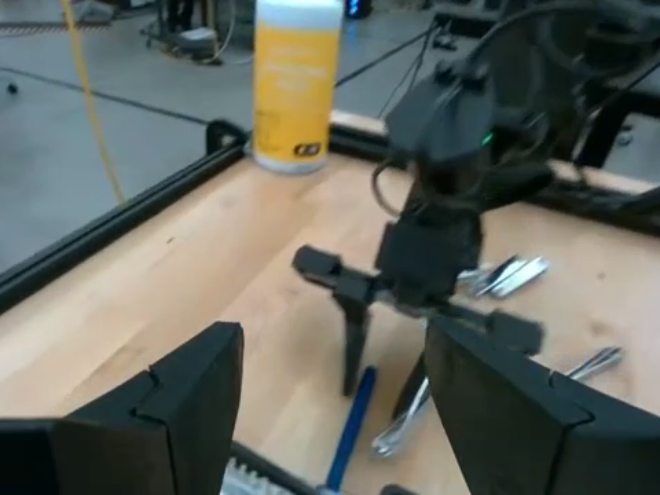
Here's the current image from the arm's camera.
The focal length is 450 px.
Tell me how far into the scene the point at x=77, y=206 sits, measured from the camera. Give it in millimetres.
2022 mm.
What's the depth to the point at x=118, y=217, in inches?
18.3 in.
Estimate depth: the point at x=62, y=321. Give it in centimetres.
35.9 cm.
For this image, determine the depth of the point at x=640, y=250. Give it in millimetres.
545 mm.
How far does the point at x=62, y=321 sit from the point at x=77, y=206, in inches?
76.6 in.
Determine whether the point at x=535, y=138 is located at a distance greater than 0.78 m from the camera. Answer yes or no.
No.
